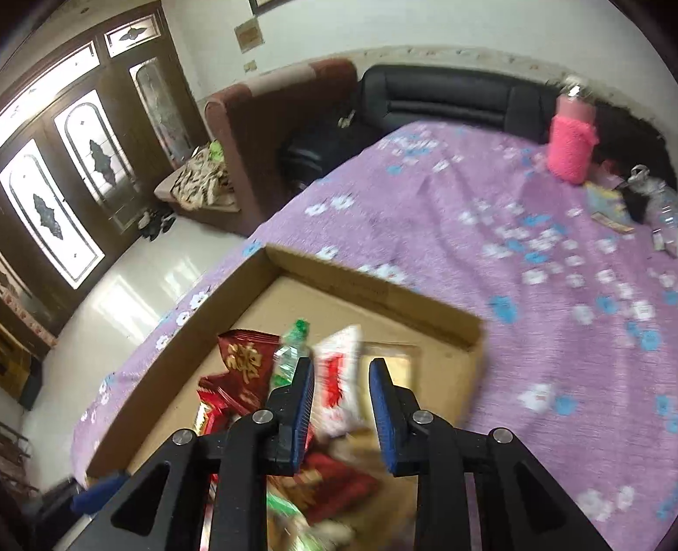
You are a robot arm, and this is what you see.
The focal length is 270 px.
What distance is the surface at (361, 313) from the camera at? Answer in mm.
215
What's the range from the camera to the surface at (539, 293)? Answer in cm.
18.9
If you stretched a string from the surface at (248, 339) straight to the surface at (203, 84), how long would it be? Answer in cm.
320.9
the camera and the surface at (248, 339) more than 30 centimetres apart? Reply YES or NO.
NO.
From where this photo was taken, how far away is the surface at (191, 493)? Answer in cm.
4.4
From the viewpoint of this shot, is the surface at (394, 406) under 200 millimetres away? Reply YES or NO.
YES.
